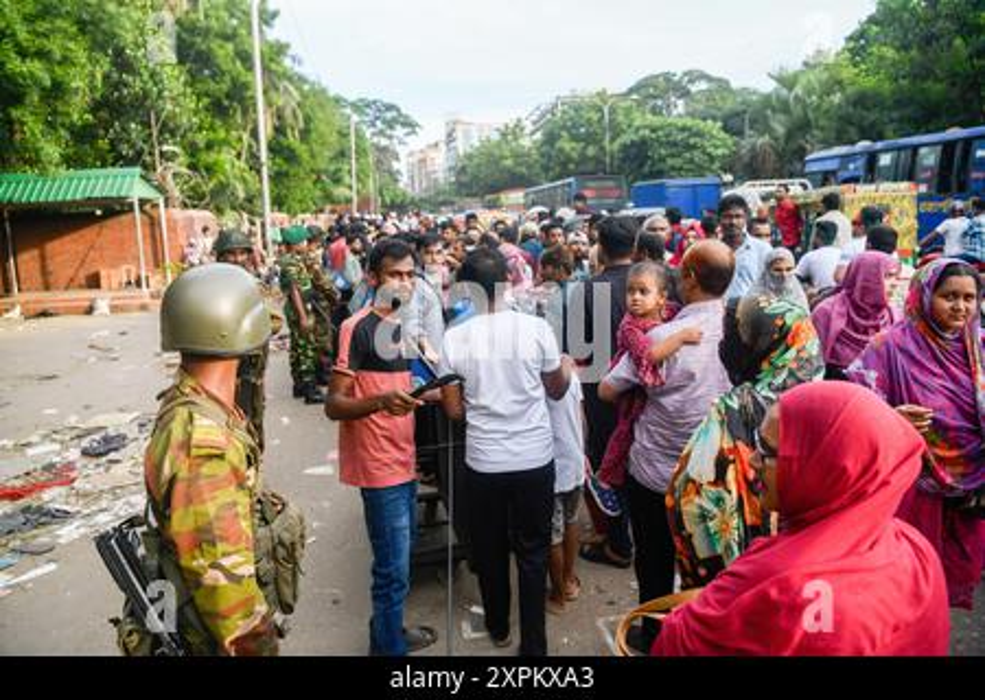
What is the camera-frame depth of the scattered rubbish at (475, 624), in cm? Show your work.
Opposite edges: (474, 603), (474, 640)
Physical size parallel to the image plane ≈ 17.7 cm
Size in pixels = 640 - 603 = 37 px
Focal length ≈ 720 px
Depth = focal length * physical size / size in pixels = 720 * 17.7 / 37 = 344.4 cm
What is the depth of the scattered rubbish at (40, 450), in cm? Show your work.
Opposite edges: (24, 453), (62, 445)
Physical size parallel to the image plane ≈ 35.7 cm
Size in pixels = sqrt((62 - 24)^2 + (453 - 445)^2) = 39 px
Depth = focal length * physical size / size in pixels = 720 * 35.7 / 39 = 659.1 cm
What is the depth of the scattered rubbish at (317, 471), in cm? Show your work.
Opposite edges: (303, 471), (334, 470)
Physical size parallel to the image plane ≈ 25.5 cm
Size in pixels = sqrt((334 - 303)^2 + (471 - 470)^2) = 31 px
Depth = focal length * physical size / size in pixels = 720 * 25.5 / 31 = 592.3 cm
